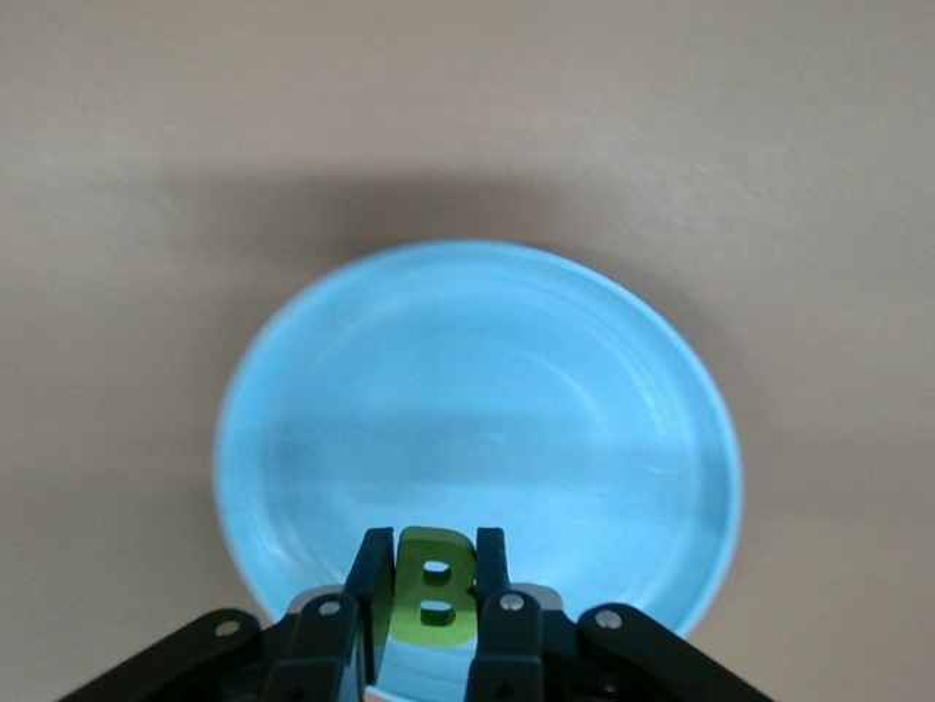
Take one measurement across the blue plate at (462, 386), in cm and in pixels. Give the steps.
Real size ≈ 19.3 cm
Opposite edges: (220, 423), (735, 443)
Size in the image = sqrt((735 - 220)^2 + (443 - 423)^2) = 515 px
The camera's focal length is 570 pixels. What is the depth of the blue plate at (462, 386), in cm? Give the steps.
Distance from the camera = focal length * real size / size in the image = 570 * 19.3 / 515 = 21.4 cm
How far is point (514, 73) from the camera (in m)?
0.203
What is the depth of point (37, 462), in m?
0.257
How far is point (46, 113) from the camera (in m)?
0.221
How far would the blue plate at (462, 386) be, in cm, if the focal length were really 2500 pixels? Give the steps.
Distance from the camera = focal length * real size / size in the image = 2500 * 19.3 / 515 = 93.7 cm
